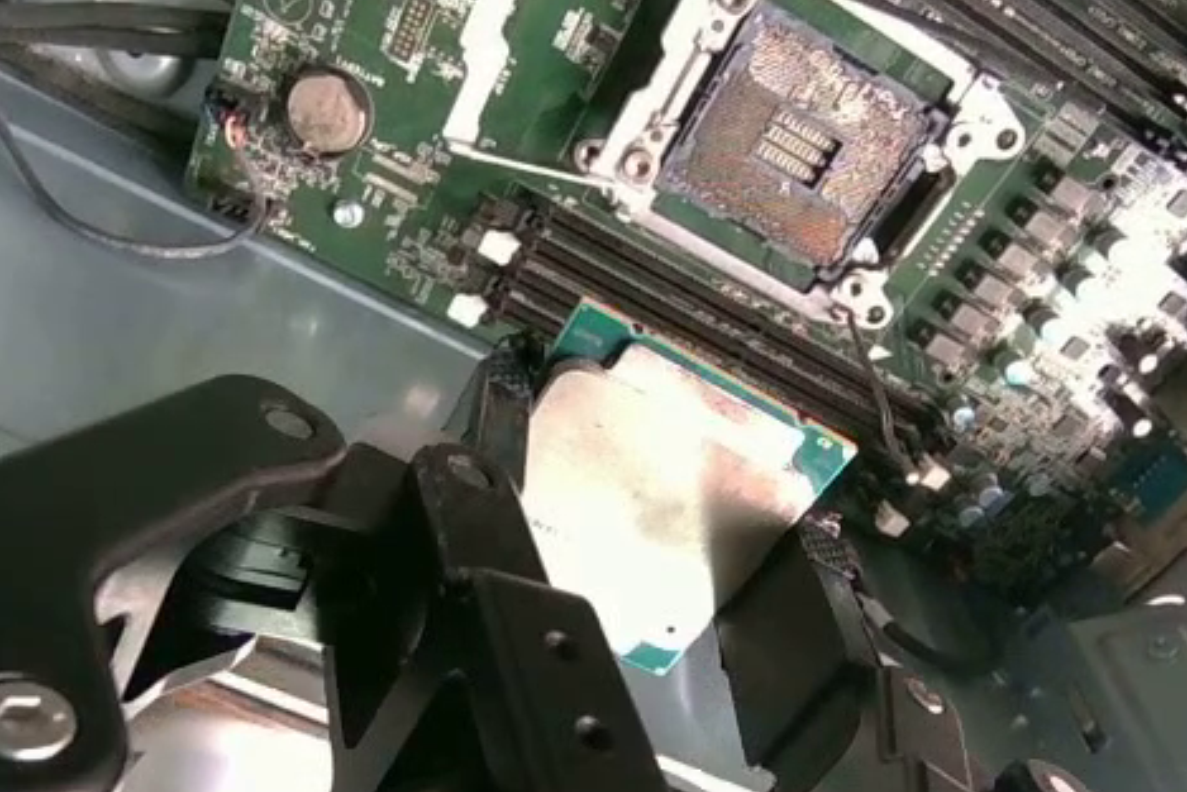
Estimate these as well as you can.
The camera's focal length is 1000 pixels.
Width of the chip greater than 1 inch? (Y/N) Y.
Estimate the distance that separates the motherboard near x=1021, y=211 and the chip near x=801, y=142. 2.5 inches.
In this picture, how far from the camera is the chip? 10.4 inches.
